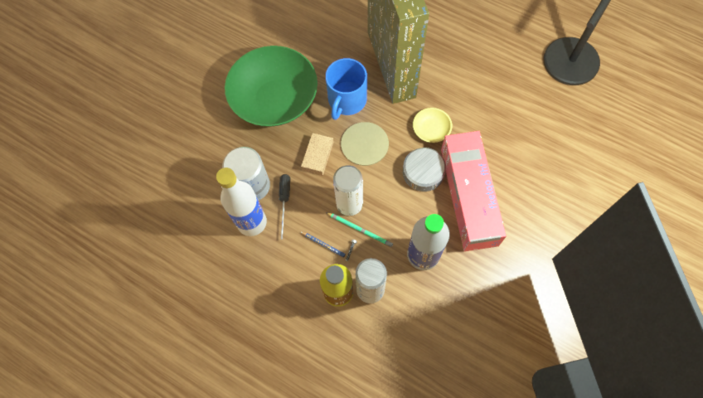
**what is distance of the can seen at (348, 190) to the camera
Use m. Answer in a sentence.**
The can seen at (348, 190) has a depth from the camera of 1.037 meters.

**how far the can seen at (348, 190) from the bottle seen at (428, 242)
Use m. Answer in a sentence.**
In the real scene, the can seen at (348, 190) and the bottle seen at (428, 242) are separated by 0.171 meters, point to point.

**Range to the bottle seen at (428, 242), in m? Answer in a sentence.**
The bottle seen at (428, 242) has a depth from the camera of 0.980 meters.

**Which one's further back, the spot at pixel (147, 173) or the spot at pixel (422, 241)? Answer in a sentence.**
Of the pair the spot at pixel (147, 173) and the spot at pixel (422, 241), the one farther out is the spot at pixel (147, 173).

